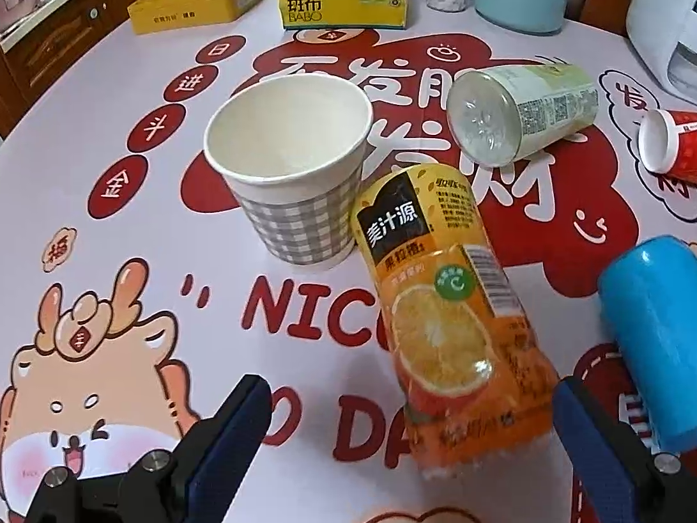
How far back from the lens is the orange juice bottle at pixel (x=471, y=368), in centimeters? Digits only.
12.9
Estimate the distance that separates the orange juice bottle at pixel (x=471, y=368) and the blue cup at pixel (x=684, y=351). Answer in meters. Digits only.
0.105
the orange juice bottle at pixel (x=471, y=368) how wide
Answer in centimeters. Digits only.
5.1
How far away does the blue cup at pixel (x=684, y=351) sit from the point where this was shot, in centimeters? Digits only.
14.4
